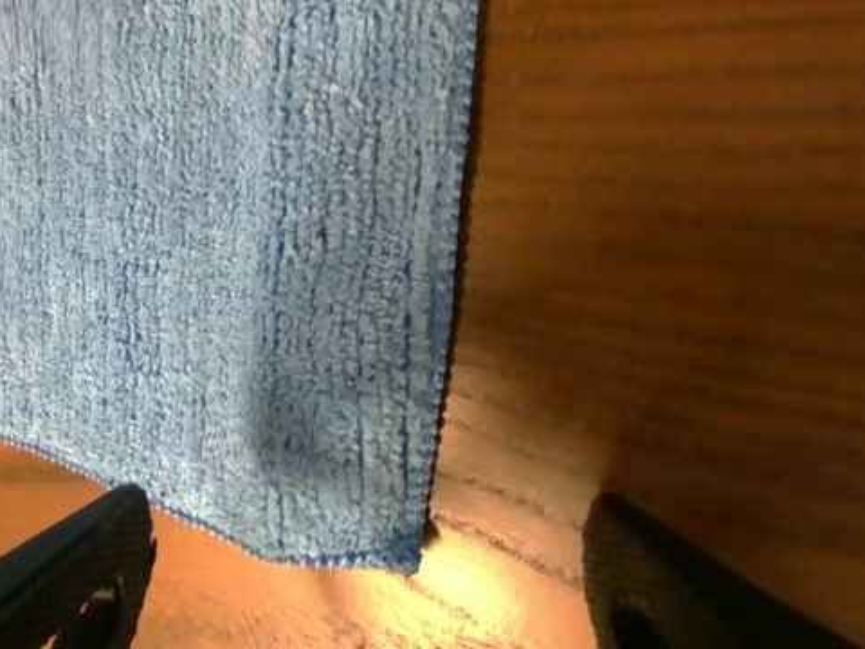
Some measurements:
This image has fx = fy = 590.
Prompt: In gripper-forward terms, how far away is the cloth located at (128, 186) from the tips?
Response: That'd be 5.8 cm.

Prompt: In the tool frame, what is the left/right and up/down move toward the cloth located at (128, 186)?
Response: The gripper should go 5.3 cm to the left and 4.5 cm up.

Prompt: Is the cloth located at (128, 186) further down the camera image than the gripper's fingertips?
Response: No.

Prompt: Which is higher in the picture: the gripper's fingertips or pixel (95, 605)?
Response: The gripper's fingertips are higher in the picture.

